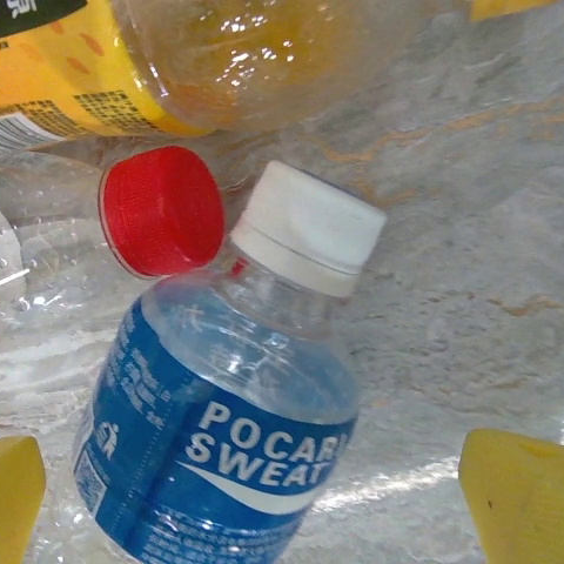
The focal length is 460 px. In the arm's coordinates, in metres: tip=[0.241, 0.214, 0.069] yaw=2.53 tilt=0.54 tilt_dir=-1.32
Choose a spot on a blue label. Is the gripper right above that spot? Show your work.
Blue label: at (192, 475)
Going straight down, the gripper lands at: (252, 456)
Error right in the image ≈ -0.011 m
Error up in the image ≈ -0.004 m
Image right, in the arm's axes = (cos(yaw), sin(yaw)) = (cos(2.53), sin(2.53)) = (-0.819, 0.574)
Image up, in the arm's axes = (-sin(yaw), cos(yaw)) = (-0.574, -0.819)
Move = error right × image right + error up × image up = -0.011 × (-0.819, 0.574) + (-0.004) × (-0.574, -0.819) = (0.011, -0.003) m
New position = tip + move = (0.241, 0.214) + (0.011, -0.003) = (0.252, 0.211) m
Distance to move = √(0.011² + (-0.003)²) = 0.011 m
Lined up (within 0.02 m)? 0.011 < 0.02, so yes
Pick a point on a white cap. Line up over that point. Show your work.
White cap: at (314, 234)
Going straight down, the gripper lands at: (252, 456)
Error right in the image ≈ 0.011 m
Error up in the image ≈ 0.044 m
Image right, in the arm's axes = (cos(yaw), sin(yaw)) = (cos(2.53), sin(2.53)) = (-0.819, 0.574)
Image up, in the arm's axes = (-sin(yaw), cos(yaw)) = (-0.574, -0.819)
Move = error right × image right + error up × image up = 0.011 × (-0.819, 0.574) + 0.044 × (-0.574, -0.819) = (-0.034, -0.030) m
New position = tip + move = (0.241, 0.214) + (-0.034, -0.030) = (0.207, 0.184) m
Distance to move = √((-0.034)² + (-0.030)²) = 0.045 m
Lined up before moving (within 0.02 m)? 0.045 ≥ 0.02, so no
